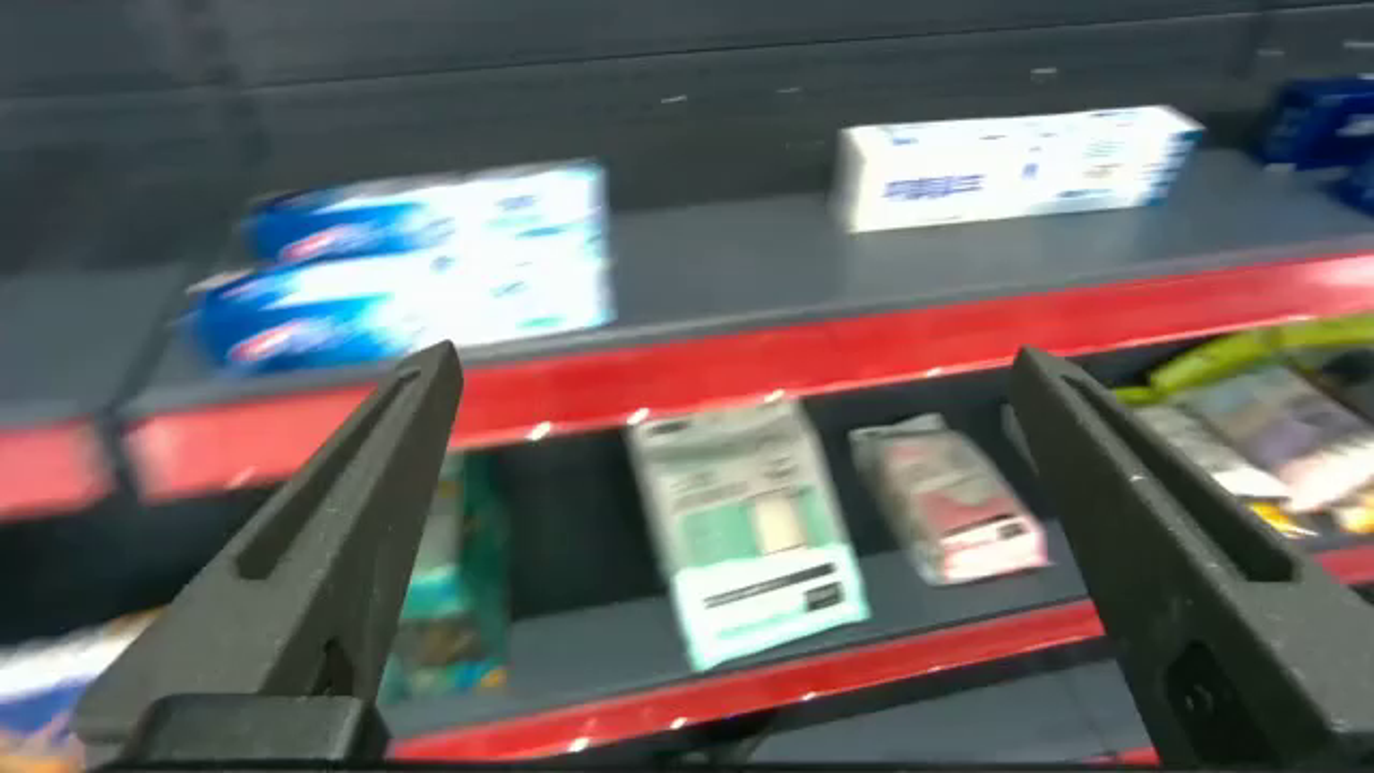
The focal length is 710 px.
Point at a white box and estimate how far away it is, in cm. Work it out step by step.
Location: (1020, 166)
Edges: (835, 182), (1194, 149)
Size in pixels = sqrt((1194 - 835)^2 + (182 - 149)^2) = 361 px
True size: about 21.7 cm
Distance from the camera = focal length * true size / size in pixels = 710 * 21.7 / 361 = 42.7 cm
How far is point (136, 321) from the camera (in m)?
0.393
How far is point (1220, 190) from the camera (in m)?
0.471
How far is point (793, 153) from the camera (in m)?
0.538
